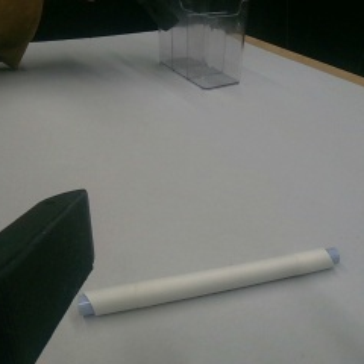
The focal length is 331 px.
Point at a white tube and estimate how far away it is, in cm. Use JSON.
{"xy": [208, 283], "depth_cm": 17.8}
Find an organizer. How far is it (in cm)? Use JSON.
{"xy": [203, 41], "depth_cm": 39.5}
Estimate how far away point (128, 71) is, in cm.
46.2
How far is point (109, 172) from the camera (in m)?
0.268
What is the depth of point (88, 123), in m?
0.333
